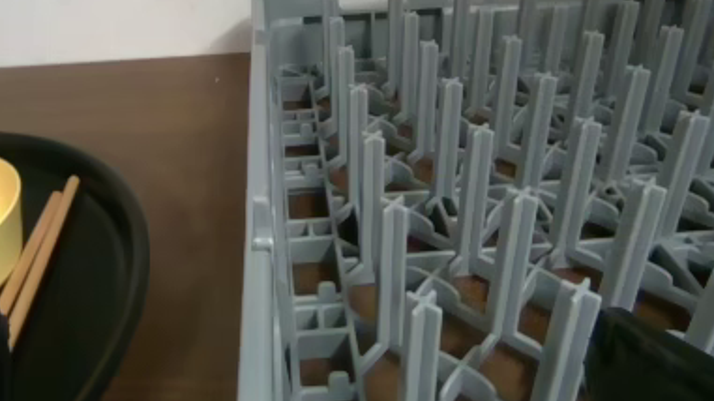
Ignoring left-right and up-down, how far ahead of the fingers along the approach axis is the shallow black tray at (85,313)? ~18 cm
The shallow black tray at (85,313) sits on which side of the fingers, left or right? Left
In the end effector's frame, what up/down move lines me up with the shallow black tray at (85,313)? Down: 16 cm
